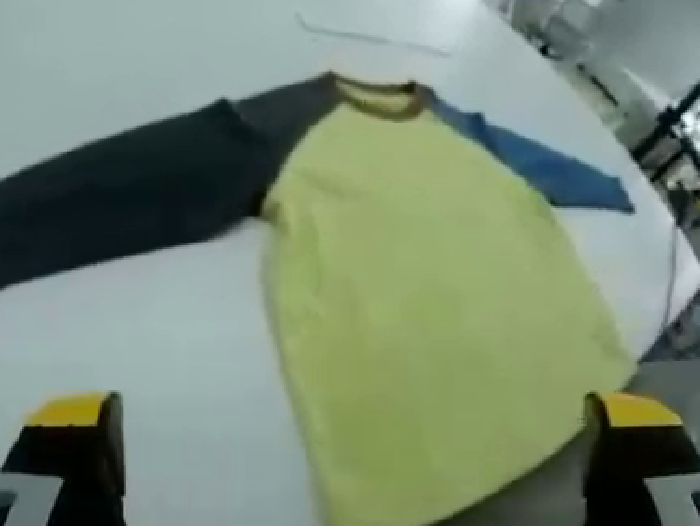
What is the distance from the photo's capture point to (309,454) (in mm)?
220

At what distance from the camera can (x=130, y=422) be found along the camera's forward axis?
19.1 centimetres

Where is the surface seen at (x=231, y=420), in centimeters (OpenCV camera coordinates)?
(-7.0, 9.5, 21.5)

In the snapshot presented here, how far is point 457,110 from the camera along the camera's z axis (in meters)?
0.496

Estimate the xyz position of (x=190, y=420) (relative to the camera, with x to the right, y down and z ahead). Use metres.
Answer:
(-0.093, 0.094, 0.206)

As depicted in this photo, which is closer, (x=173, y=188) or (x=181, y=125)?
(x=173, y=188)

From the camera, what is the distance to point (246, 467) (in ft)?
0.667

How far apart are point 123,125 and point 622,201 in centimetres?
73.1

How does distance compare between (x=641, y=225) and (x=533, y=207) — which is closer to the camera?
(x=533, y=207)

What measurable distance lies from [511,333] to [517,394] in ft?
0.182

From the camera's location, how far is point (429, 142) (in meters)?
0.428

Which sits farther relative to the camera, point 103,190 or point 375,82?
point 375,82

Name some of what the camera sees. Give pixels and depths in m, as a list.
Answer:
- blue sleeve (557,164): 0.529 m
- shirt (427,298): 0.308 m
- white tabletop (75,19): 0.350 m

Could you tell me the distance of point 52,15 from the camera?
0.341m

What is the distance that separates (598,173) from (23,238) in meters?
0.781

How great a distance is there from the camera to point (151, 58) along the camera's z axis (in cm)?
35.4

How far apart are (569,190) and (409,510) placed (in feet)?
1.558

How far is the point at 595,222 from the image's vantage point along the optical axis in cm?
49.1
